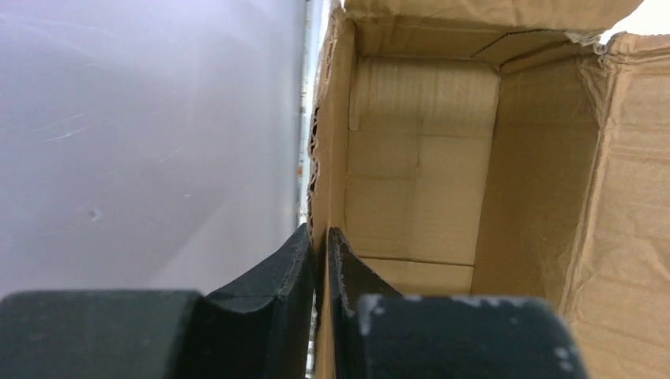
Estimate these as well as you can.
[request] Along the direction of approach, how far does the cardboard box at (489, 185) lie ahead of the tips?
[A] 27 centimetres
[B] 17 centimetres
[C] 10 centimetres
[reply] C
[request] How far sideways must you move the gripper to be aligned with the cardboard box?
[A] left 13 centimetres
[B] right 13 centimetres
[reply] B
